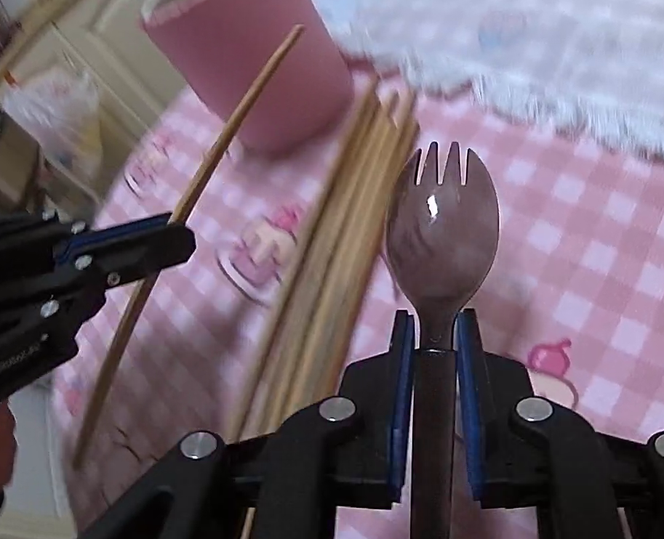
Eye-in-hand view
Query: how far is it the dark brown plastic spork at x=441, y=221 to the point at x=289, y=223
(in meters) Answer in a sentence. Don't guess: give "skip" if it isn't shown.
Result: The Euclidean distance from the dark brown plastic spork at x=441, y=221 to the point at x=289, y=223 measures 0.124 metres.
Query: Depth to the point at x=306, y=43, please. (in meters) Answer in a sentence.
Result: The camera sees the point at x=306, y=43 at a depth of 0.209 metres.
